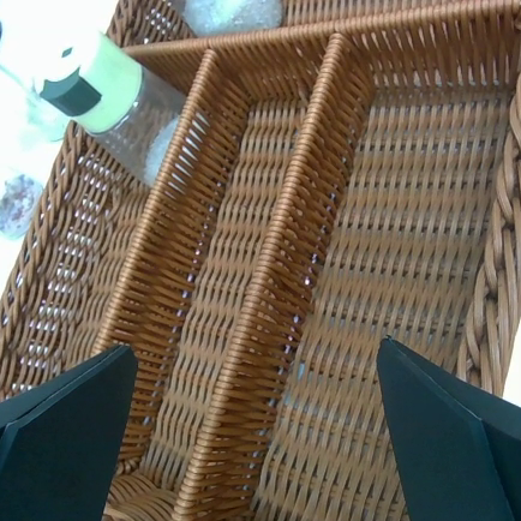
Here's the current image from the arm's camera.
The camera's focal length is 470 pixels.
L/R offset from the fingertips to the brown wicker divided tray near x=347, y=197	1.9 in right
fingertip approach distance the brown wicker divided tray	5.0 in
